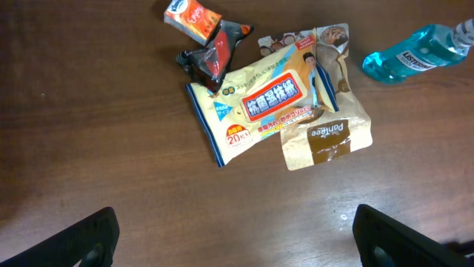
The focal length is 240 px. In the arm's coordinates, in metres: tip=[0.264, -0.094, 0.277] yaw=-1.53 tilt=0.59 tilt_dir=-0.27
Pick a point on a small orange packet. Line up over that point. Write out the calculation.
Small orange packet: at (189, 18)
Where the gripper would land: (199, 173)
Error right in the image ≈ -0.023 m
Error up in the image ≈ 0.231 m
Image right, in the arm's axes = (cos(yaw), sin(yaw)) = (cos(-1.53), sin(-1.53)) = (0.041, -0.999)
Image up, in the arm's axes = (-sin(yaw), cos(yaw)) = (0.999, 0.041)
Move = error right × image right + error up × image up = -0.023 × (0.041, -0.999) + 0.231 × (0.999, 0.041) = (0.230, 0.032) m
Goal = tip + move = (0.264, -0.094) + (0.230, 0.032) = (0.494, -0.062) m
Length of the move = √(0.230² + 0.032²) = 0.232 m
Lined up already (within 0.02 m)? 0.232 ≥ 0.02, so no
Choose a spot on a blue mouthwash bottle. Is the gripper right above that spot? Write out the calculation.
Blue mouthwash bottle: at (437, 47)
Where the gripper would land: (199, 173)
Error right in the image ≈ 0.316 m
Error up in the image ≈ 0.181 m
Image right, in the arm's axes = (cos(yaw), sin(yaw)) = (cos(-1.53), sin(-1.53)) = (0.041, -0.999)
Image up, in the arm's axes = (-sin(yaw), cos(yaw)) = (0.999, 0.041)
Move = error right × image right + error up × image up = 0.316 × (0.041, -0.999) + 0.181 × (0.999, 0.041) = (0.194, -0.308) m
Goal = tip + move = (0.264, -0.094) + (0.194, -0.308) = (0.458, -0.402) m
Length of the move = √(0.194² + (-0.308)²) = 0.364 m
Lined up (within 0.02 m)? 0.364 ≥ 0.02, so no
